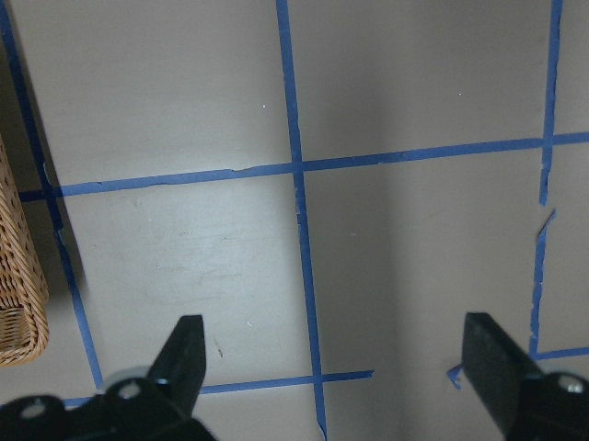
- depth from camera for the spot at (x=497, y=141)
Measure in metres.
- Looks like 0.408 m.
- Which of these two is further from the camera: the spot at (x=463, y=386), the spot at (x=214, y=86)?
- I'd go with the spot at (x=463, y=386).
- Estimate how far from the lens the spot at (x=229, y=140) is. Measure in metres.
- 0.402 m from the camera.
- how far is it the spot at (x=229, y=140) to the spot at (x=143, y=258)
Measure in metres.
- I'd say 0.150 m.
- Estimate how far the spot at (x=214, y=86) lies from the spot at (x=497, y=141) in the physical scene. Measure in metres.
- I get 0.268 m.
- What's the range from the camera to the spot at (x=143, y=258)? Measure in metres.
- Around 0.434 m.
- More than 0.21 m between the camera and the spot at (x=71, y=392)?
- Yes
